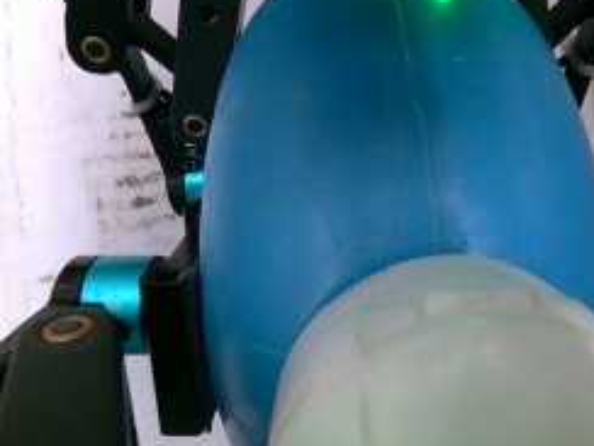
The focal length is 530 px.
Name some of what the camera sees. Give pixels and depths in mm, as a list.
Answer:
- cap (483, 400): 56 mm
- bottle (398, 154): 80 mm

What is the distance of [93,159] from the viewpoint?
0.275m

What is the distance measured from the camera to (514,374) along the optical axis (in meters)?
0.057

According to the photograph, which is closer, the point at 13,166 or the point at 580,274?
the point at 580,274

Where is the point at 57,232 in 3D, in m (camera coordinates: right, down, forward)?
(-0.119, 0.005, 0.275)

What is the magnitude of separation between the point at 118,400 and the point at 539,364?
52 millimetres

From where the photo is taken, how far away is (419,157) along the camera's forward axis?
8.0cm

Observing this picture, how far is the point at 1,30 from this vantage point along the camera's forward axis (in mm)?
274

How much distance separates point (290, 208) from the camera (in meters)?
0.083

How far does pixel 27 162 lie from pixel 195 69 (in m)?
0.177

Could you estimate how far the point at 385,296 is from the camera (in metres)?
0.066

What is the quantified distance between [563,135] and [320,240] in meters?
0.047

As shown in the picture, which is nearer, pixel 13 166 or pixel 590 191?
pixel 590 191

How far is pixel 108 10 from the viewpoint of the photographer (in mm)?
127

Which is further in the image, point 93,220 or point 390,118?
point 93,220

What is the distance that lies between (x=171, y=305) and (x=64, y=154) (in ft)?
0.689

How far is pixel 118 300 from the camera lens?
9.8 cm

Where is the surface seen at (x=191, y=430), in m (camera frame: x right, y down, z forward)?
(-0.019, 0.038, 0.100)
